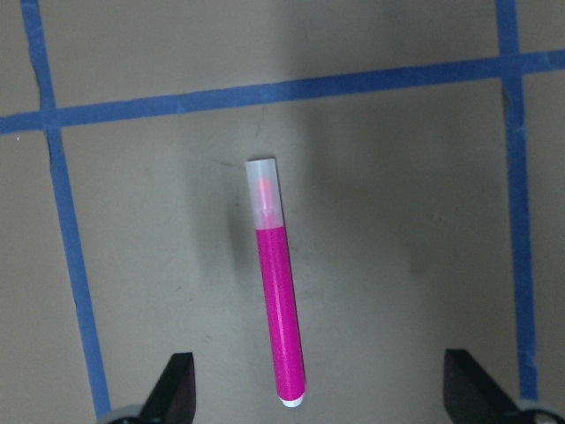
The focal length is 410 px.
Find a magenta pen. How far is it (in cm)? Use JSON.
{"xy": [280, 309], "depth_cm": 20.6}
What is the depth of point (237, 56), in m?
0.197
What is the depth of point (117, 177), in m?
0.211
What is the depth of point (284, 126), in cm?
20.0
